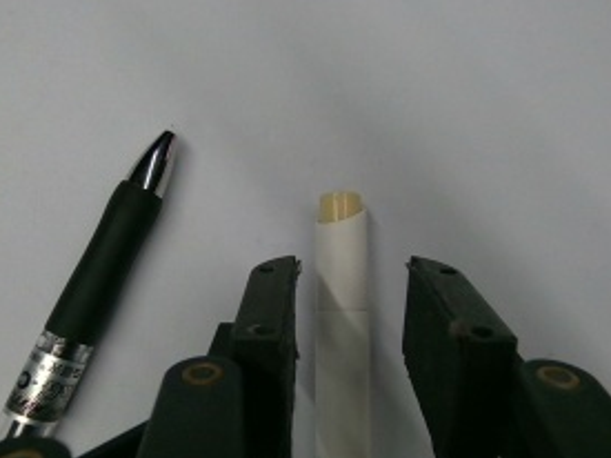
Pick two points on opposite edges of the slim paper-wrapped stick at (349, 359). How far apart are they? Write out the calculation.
Real span ~ 1.1 cm
Edges: (314, 359), (369, 359)
Span in pixels = 369 - 314 = 55 px
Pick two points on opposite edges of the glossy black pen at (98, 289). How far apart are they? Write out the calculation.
Real span ~ 1.1 cm
Edges: (71, 276), (117, 299)
Span in pixels = sqrt((117 - 71)**2 + (299 - 276)**2) = 51 px
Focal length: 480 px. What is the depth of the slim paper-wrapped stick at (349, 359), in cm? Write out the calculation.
Distance from the camera = focal length * real span / span in pixels = 480 * 1.1 / 55 = 9.6 cm
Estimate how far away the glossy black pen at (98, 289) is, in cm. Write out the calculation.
Distance from the camera = focal length * real span / span in pixels = 480 * 1.1 / 51 = 10.4 cm
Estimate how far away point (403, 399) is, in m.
0.122
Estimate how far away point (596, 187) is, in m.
0.132
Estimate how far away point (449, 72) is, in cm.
13.4
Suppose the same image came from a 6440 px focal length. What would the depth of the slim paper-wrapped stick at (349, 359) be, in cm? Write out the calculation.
Distance from the camera = focal length * real span / span in pixels = 6440 * 1.1 / 55 = 128.8 cm
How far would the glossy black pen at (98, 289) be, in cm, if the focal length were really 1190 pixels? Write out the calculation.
Distance from the camera = focal length * real span / span in pixels = 1190 * 1.1 / 51 = 25.7 cm
